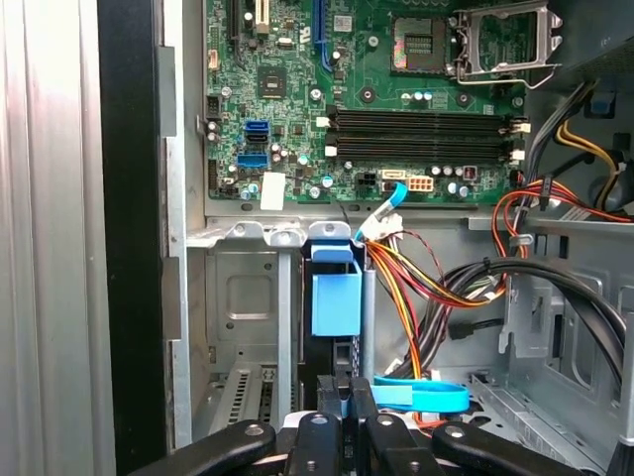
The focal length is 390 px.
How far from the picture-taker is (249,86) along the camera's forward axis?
0.285 metres

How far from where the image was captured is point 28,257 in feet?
1.000

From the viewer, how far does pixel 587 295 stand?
8.81 inches

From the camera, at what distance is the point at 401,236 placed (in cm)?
30.1

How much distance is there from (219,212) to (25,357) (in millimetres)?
197

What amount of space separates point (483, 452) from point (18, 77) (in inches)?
14.79

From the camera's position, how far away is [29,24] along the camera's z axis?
29.0cm

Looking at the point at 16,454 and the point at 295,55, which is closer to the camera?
the point at 295,55

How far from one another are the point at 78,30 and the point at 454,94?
0.289 metres

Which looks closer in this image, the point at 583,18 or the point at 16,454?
the point at 583,18

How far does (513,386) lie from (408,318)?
0.481 ft

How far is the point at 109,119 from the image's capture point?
0.439 ft

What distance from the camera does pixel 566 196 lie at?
270mm

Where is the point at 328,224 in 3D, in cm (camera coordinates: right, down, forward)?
(0.5, -0.8, 15.9)

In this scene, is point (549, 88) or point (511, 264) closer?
point (511, 264)

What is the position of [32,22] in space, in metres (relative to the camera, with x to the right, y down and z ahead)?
(-0.213, -0.165, 0.290)

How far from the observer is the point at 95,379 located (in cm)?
31.8

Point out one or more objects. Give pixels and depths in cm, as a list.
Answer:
- circuit board [326,89]: 29.0 cm
- disk [337,297]: 16.2 cm
